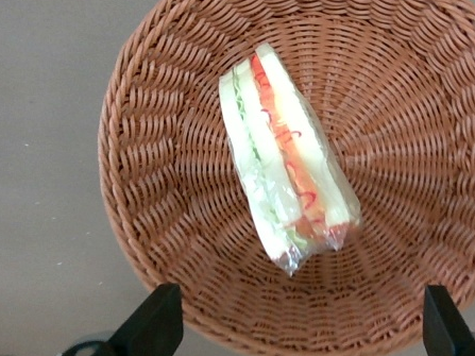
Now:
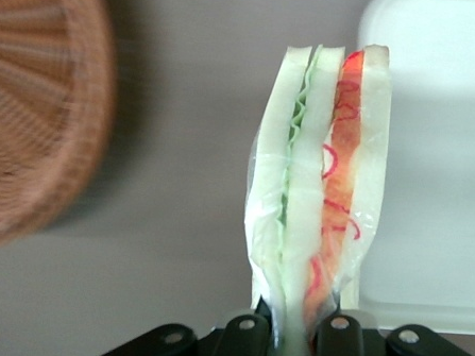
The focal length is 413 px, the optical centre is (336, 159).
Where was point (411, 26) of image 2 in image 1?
out of view
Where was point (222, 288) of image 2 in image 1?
out of view
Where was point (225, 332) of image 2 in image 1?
on the gripper
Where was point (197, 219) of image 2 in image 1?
out of view
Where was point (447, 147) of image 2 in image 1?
out of view
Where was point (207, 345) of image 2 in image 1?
on the gripper
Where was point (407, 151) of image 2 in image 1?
out of view
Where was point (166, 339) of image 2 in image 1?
on the gripper
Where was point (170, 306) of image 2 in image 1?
out of view
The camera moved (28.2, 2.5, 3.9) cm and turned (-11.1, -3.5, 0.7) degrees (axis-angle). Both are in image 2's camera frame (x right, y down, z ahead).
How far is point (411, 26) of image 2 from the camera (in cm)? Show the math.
In image 1: out of view, so can't triangulate
Depth ≈ 27.2 cm
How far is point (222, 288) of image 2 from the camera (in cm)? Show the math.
In image 1: out of view, so can't triangulate
Depth ≈ 34.4 cm
